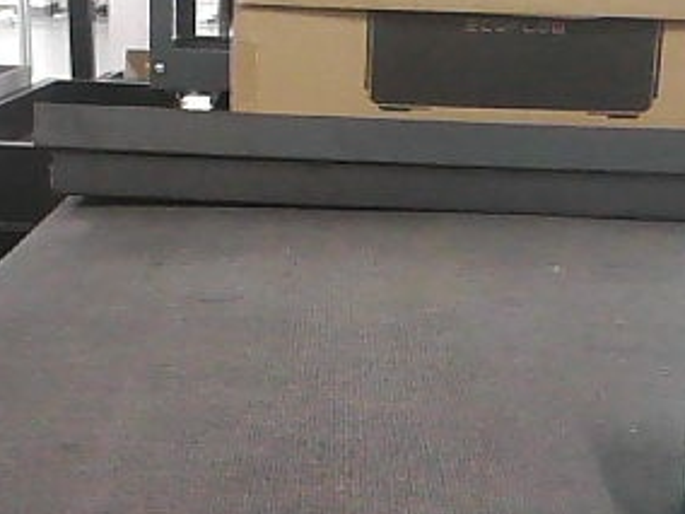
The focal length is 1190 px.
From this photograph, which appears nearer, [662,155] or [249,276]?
[249,276]

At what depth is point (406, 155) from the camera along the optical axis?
0.984m

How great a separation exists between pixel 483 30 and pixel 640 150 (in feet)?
0.523

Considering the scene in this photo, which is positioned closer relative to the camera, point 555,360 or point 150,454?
point 150,454

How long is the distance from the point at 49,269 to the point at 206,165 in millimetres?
204

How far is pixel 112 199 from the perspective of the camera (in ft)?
3.349

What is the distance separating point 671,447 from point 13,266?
0.471 meters

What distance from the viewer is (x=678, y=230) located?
3.202ft

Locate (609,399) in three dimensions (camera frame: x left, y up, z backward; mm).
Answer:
(-137, -74, -624)

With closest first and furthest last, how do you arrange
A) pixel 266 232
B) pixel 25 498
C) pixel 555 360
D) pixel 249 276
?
pixel 25 498 → pixel 555 360 → pixel 249 276 → pixel 266 232

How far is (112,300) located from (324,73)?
319 mm

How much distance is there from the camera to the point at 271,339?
69.1 centimetres

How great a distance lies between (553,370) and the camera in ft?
2.168

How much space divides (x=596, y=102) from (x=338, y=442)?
0.542 m

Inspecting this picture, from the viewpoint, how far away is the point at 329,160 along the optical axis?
986 mm

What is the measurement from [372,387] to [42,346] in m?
0.192

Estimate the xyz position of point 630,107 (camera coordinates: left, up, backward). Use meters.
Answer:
(-0.236, 0.122, -1.009)

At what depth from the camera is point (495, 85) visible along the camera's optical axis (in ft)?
3.278

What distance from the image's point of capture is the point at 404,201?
1000 mm

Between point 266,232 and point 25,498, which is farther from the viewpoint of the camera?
point 266,232

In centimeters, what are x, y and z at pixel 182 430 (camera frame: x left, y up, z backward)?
(7.6, -8.3, -56.3)

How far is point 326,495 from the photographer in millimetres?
504

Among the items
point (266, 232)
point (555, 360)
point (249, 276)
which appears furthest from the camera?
point (266, 232)
